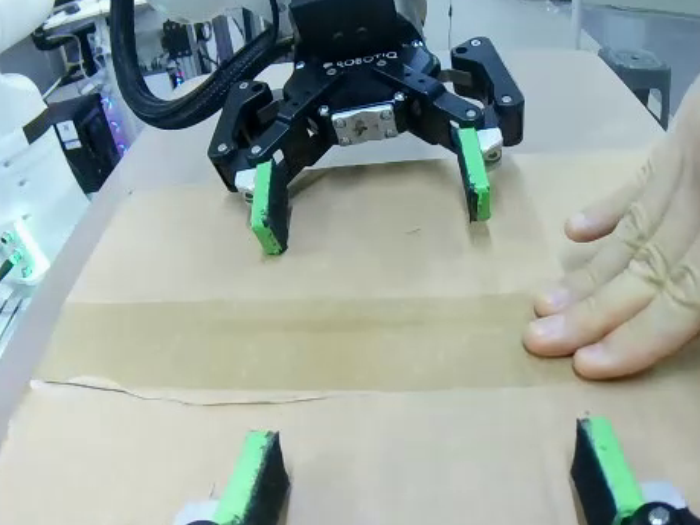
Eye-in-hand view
(1) How far is the point at (x=500, y=302) from me, looking through this camera, in cm?
Solution: Its depth is about 20.4 centimetres.
(2) So how far away from us is the point at (x=322, y=524) in this picture, in cm?
Solution: 13.1 centimetres.
(3) please estimate depth for the point at (x=229, y=280)
(in cm)
Solution: Close to 23.3 centimetres.
(4) Along the viewing direction, how far away is the point at (x=395, y=66), in cm?
Solution: 25.7 centimetres from the camera.
